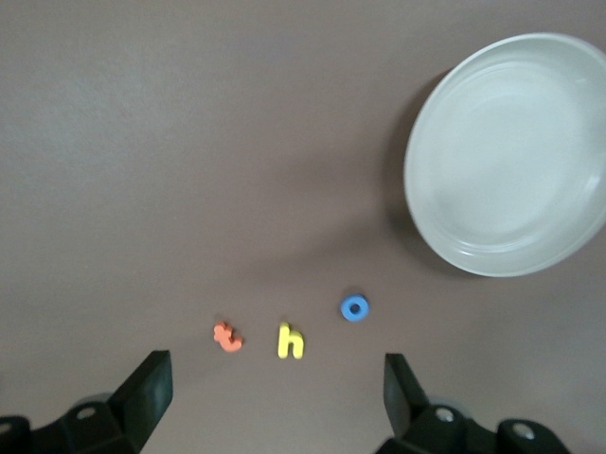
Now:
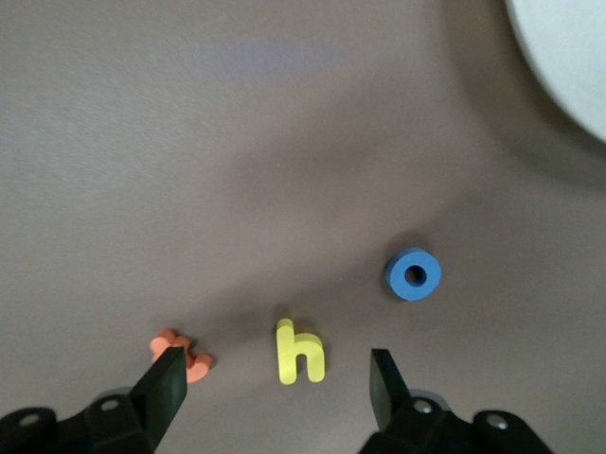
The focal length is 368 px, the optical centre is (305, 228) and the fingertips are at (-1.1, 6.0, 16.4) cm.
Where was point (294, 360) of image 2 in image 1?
[287, 345]
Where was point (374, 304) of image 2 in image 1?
[332, 320]
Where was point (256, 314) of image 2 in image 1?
[270, 318]
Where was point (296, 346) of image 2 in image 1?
[289, 338]
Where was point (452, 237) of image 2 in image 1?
[376, 291]
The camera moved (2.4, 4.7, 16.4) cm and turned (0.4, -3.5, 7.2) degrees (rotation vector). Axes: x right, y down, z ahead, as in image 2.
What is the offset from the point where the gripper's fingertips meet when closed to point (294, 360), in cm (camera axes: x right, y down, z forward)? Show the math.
In image 1: (287, 345)
Lens distortion: small
Corrected for the turn = (287, 345) rotated by (-0.4, 3.5, -7.2) degrees = (324, 348)
Disparity in x = 324 - 294 = 30 px
Pixels from centre = 324 - 305 = 19 px
Depth = (focal length * move right - pixels from centre * move ahead) / disparity = (368 * 2.4 - 19 * 16.4) / 30 = (883.2 - 311.6) / 30 = 571.6 / 30 = 19.1 cm
Right of the camera = (x - centre x) * depth / focal length = (294 - 305) * 19.1 / 368 = -0.6 cm
Down from the camera = (y - centre y) * depth / focal length = (360 - 228) * 19.1 / 368 = 6.9 cm
Offset = (right, down, depth) - fingertips = (-0.6, 6.9, 19.1) - (-1.1, 6.0, 16.4) = (0.5, 0.9, 2.7) cm
Between the fingers? no
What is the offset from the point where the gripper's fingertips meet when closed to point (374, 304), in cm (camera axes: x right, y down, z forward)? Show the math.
In image 1: (332, 320)
Lens distortion: small
Corrected for the turn = (332, 320) rotated by (-0.4, 3.5, -7.2) degrees = (366, 318)
Disparity in y = 318 - 304 = 14 px
Pixels from centre = 318 - 228 = 90 px
Depth = (focal length * move down - pixels from centre * move ahead) / disparity = (368 * 4.7 - 90 * 16.4) / 14 = (1729.6 - 1476) / 14 = 253.6 / 14 = 18.1 cm
Right of the camera = (x - centre x) * depth / focal length = (374 - 305) * 18.1 / 368 = 3.4 cm
Down from the camera = (y - centre y) * depth / focal length = (304 - 228) * 18.1 / 368 = 3.7 cm
Offset = (right, down, depth) - fingertips = (3.4, 3.7, 18.1) - (-1.1, 6.0, 16.4) = (4.5, -2.3, 1.7) cm
Between the fingers? no
